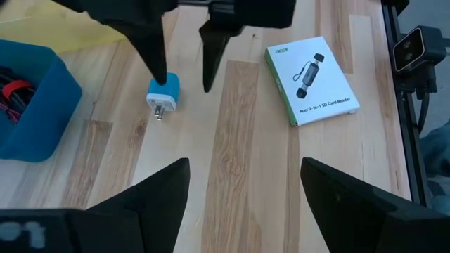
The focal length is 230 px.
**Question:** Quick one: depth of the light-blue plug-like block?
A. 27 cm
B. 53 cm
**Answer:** A

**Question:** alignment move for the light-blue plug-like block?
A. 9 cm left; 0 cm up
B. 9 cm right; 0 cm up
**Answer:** A

